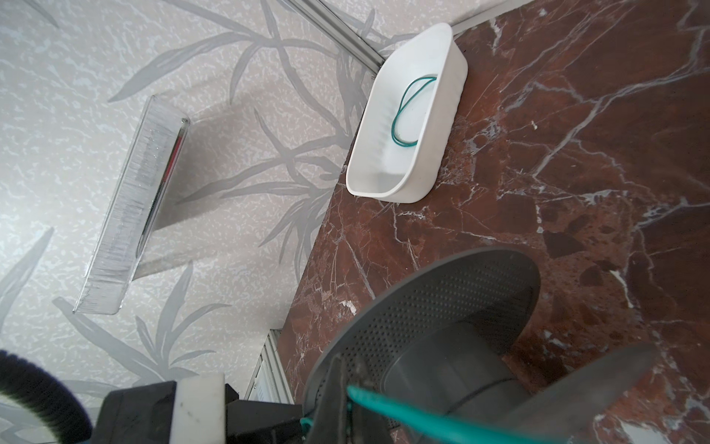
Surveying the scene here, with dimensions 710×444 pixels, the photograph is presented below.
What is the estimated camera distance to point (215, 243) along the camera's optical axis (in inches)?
23.13

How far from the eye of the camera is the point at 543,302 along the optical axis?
0.744 ft

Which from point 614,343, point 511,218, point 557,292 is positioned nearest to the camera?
point 614,343

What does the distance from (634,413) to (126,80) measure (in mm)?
748

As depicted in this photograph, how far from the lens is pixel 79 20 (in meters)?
0.405

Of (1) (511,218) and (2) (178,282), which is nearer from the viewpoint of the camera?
(1) (511,218)

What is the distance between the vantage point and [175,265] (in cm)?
56.0

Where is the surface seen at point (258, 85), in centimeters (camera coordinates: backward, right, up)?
(-54.5, -19.1, 28.2)

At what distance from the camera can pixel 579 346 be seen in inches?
7.90

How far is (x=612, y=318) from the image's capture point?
7.51 inches

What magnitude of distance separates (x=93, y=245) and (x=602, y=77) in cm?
79.5

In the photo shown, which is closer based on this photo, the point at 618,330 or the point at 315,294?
the point at 618,330

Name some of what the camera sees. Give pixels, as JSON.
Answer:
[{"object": "coiled cable", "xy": [406, 111]}]

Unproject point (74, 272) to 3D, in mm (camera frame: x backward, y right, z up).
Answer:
(-484, -526, -87)

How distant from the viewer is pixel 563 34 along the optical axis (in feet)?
0.900

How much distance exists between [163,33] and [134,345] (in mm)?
610

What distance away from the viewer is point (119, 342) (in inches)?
21.62

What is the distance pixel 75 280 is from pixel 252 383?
1.542 feet
